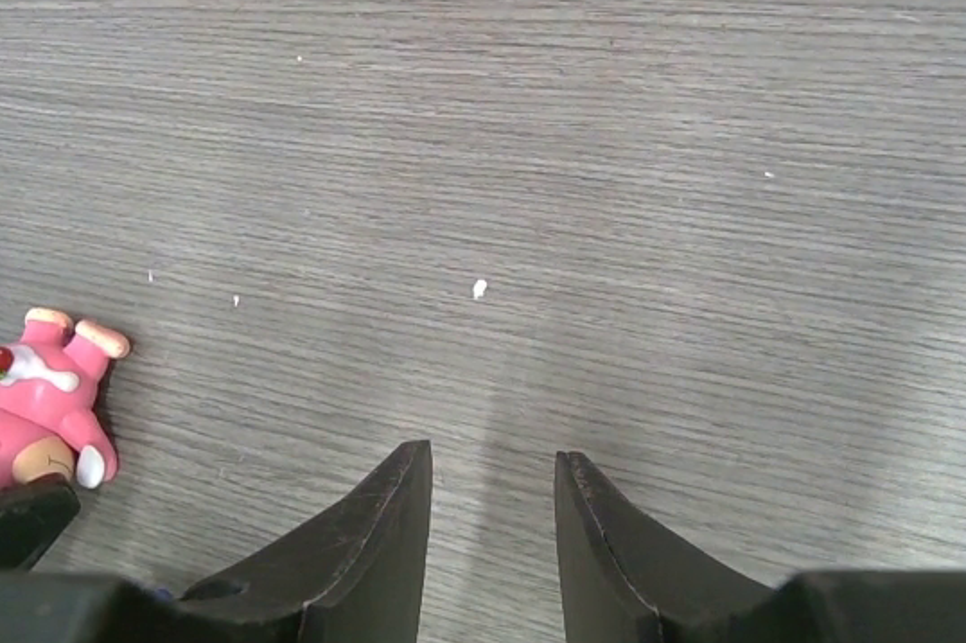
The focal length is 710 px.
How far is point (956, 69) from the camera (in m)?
0.169
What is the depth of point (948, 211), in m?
0.168
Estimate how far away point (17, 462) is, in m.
0.208
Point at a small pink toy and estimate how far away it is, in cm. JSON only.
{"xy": [38, 430], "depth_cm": 21.3}
